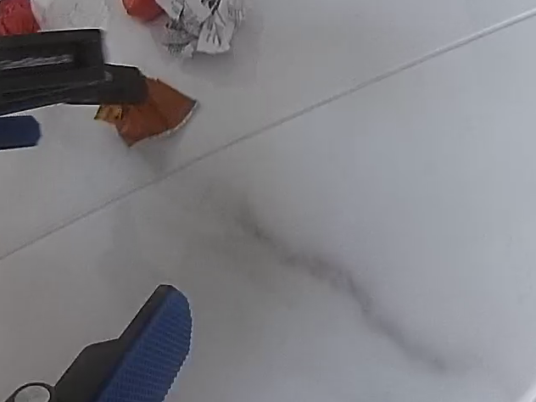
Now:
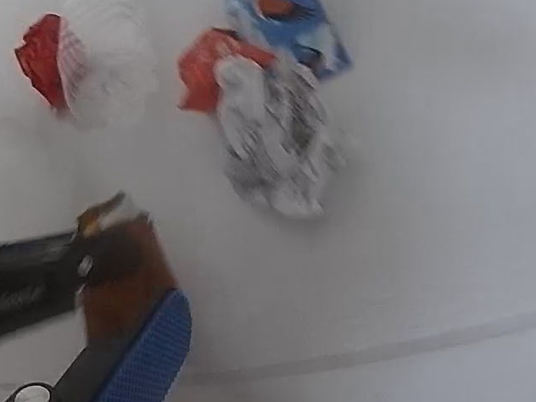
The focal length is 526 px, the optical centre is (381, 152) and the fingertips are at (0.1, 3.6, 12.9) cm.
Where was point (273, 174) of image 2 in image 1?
[196, 26]
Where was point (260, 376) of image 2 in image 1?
[200, 160]
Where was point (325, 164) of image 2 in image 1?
[230, 18]
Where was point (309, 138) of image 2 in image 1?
[218, 1]
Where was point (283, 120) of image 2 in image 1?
out of view
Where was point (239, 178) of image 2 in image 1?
[173, 44]
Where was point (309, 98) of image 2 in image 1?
out of view
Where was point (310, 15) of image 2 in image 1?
out of view
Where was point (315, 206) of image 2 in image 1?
[226, 46]
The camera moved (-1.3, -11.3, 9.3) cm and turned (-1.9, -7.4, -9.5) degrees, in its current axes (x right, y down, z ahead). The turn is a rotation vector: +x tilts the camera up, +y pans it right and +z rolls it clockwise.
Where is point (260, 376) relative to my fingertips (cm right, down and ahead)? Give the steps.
Same point in image 1: (200, 160)
Lens distortion: too large to triangulate
Estimated depth ≈ 20.3 cm
Right of the camera ≈ -5.1 cm
Down from the camera ≈ 9.5 cm
Offset = (right, down, depth) - fingertips = (-5.1, 9.5, 20.3) - (0.1, 3.6, 12.9) = (-5.2, 5.9, 7.4) cm
Between the fingers? no
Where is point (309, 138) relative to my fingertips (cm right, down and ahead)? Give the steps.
Same point in image 1: (218, 1)
Lens distortion: too large to triangulate
Estimated depth ≈ 22.2 cm
Right of the camera = (x - centre x) · depth / focal length = (309 - 381) · 22.2 / 526 = -3.0 cm
Down from the camera = (y - centre y) · depth / focal length = (138 - 152) · 22.2 / 526 = -0.6 cm
Offset = (right, down, depth) - fingertips = (-3.0, -0.6, 22.2) - (0.1, 3.6, 12.9) = (-3.1, -4.2, 9.3) cm
Between the fingers? no
